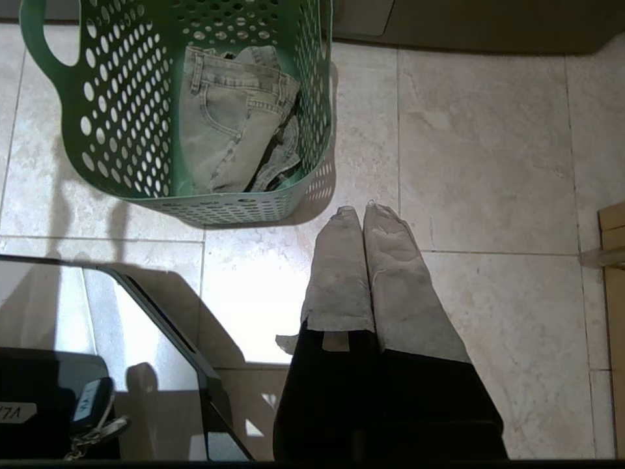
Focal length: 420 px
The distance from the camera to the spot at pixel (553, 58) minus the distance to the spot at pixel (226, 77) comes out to 15.4cm.
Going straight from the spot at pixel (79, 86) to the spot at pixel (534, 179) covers 74.1cm.
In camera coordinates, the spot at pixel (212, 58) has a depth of 64.0cm.
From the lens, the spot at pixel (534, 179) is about 76.7cm away.
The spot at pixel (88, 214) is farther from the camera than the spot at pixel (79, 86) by 26.1cm.
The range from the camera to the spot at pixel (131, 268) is 71.0cm.
